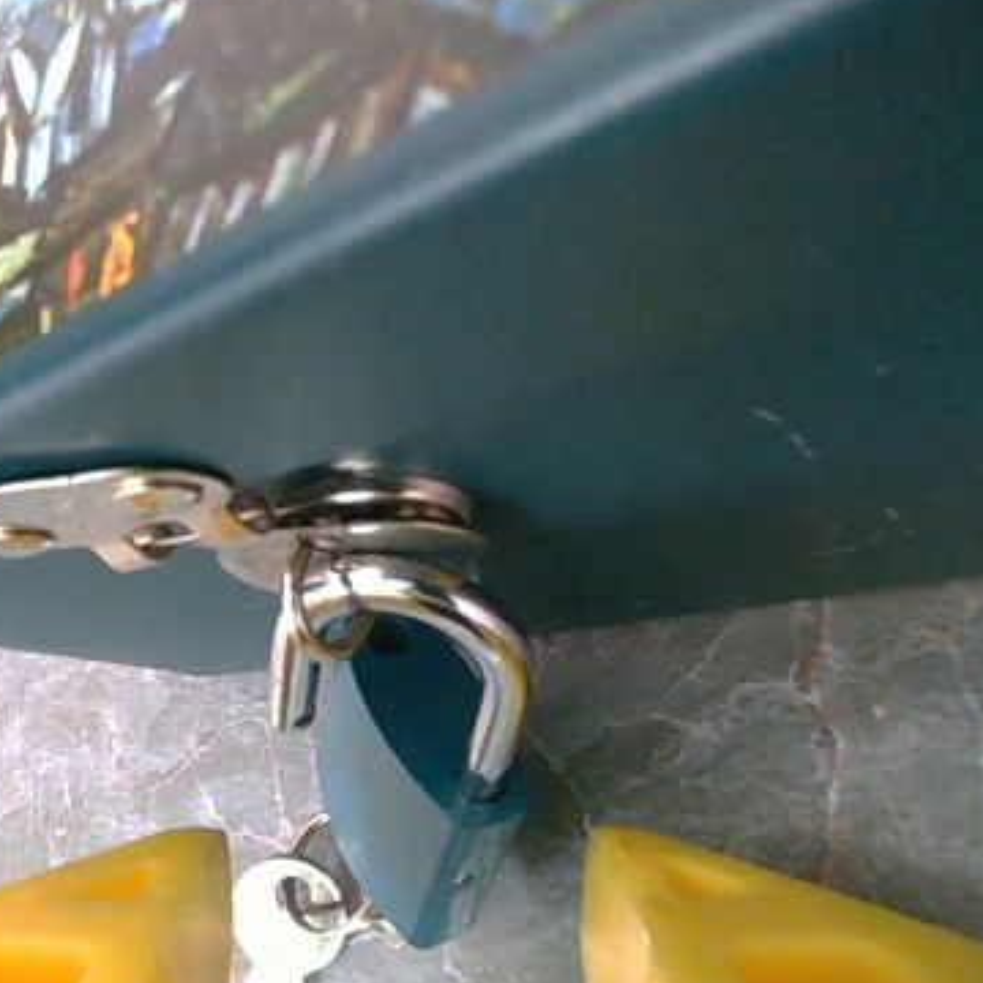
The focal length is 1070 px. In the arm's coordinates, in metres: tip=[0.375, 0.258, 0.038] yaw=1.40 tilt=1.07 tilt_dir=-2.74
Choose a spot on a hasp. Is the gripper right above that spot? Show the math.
Hasp: at (113, 506)
Spot straight below the gripper: (433, 879)
Error right in the image ~ 0.008 m, after correcting for the viewing angle (in raw pixels, the point is left of the landing spot)
Error up in the image ~ 0.023 m
Image right, in the arm's axes = (cos(yaw), sin(yaw)) = (cos(1.40), sin(1.40)) = (0.170, 0.985)
Image up, in the arm's axes = (-sin(yaw), cos(yaw)) = (-0.985, 0.170)
Move = error right * image right + error up * image up = 0.008 * (0.170, 0.985) + 0.023 * (-0.985, 0.170) = (-0.021, 0.012) m
Goal = tip + move = (0.375, 0.258) + (-0.021, 0.012) = (0.354, 0.270) m
Length of the move = sqrt((-0.021)**2 + 0.012**2) = 0.024 m
Lined up (within 0.02 m)? 0.024 >= 0.02, so no
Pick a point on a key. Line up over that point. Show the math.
Key: at (263, 976)
Spot straight below the gripper: (433, 879)
Error right in the image ~ -0.047 m
Error up in the image ~ -0.011 m
Image right, in the arm's axes = (cos(yaw), sin(yaw)) = (cos(1.40), sin(1.40)) = (0.170, 0.985)
Image up, in the arm's axes = (-sin(yaw), cos(yaw)) = (-0.985, 0.170)
Move = error right * image right + error up * image up = -0.047 * (0.170, 0.985) + (-0.011) * (-0.985, 0.170) = (0.003, -0.048) m
Goal = tip + move = (0.375, 0.258) + (0.003, -0.048) = (0.378, 0.210) m
Length of the move = sqrt(0.003**2 + (-0.048)**2) = 0.048 m
Lined up already (within 0.02 m)? 0.048 >= 0.02, so no
